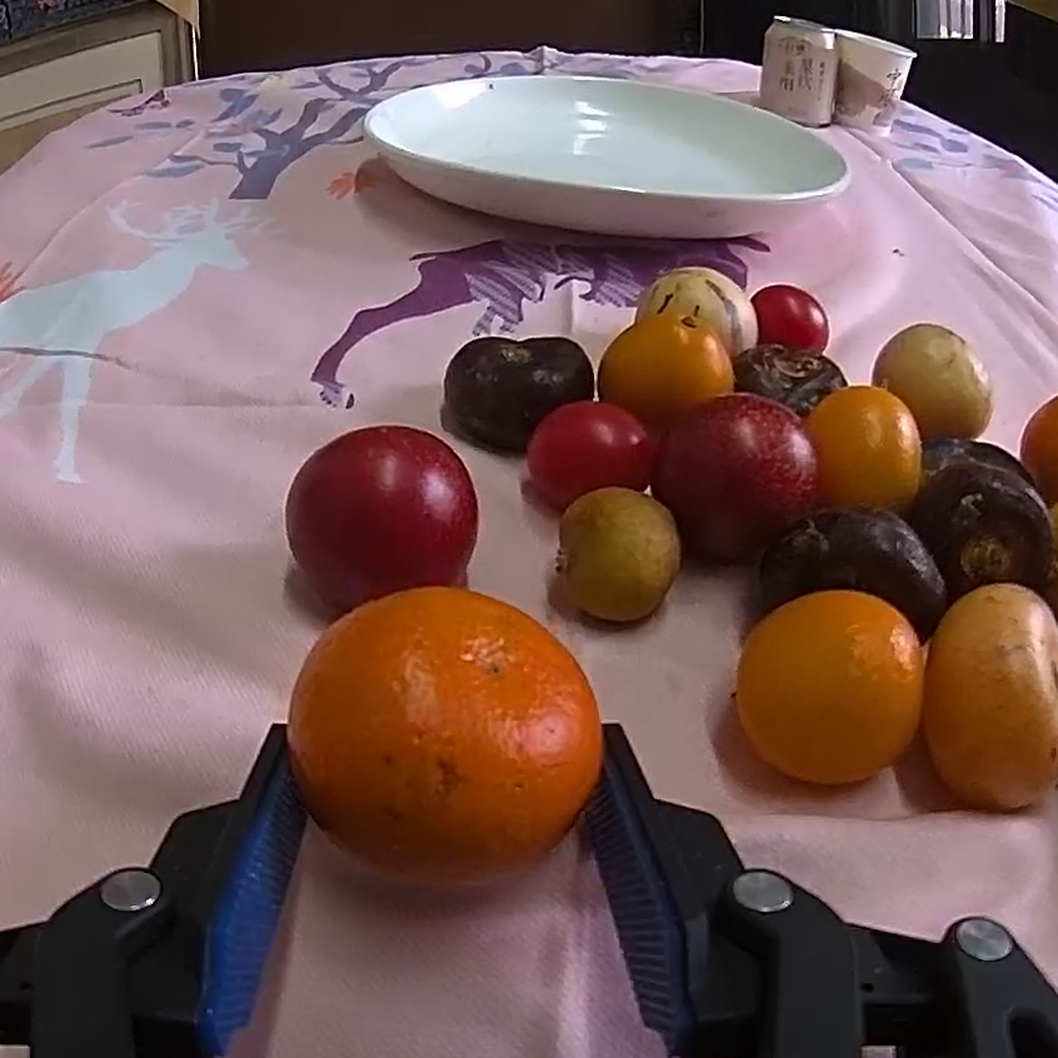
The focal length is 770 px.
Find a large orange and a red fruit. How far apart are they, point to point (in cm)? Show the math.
Large orange: at (443, 728), depth: about 9.3 cm
Red fruit: at (380, 508), depth: about 15.0 cm
Offset in the image plane: about 3.3 cm
Depth offset = 15.0 - 9.3 = 5.7 cm
Distance = sqrt(offset in the image plane^2 + depth offset^2) = sqrt(3.3^2 + 5.7^2) = 6.6 cm
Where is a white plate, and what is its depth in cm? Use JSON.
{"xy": [568, 153], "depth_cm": 39.2}
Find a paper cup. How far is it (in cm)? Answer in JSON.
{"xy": [874, 74], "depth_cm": 46.4}
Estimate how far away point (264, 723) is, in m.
0.146
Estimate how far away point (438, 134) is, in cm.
39.0
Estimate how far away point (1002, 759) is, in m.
0.109
